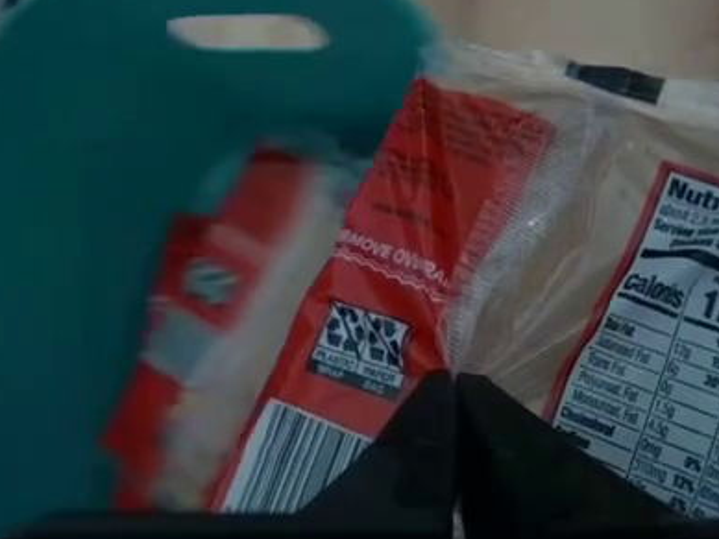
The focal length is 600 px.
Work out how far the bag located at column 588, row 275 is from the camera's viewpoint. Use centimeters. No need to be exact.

14 cm

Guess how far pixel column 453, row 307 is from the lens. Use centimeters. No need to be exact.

14 cm

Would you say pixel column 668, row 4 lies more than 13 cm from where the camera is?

Yep

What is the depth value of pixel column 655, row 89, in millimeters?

148 mm

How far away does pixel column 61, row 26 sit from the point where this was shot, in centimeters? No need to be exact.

24 cm

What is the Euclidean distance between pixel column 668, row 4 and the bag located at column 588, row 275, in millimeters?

194 mm

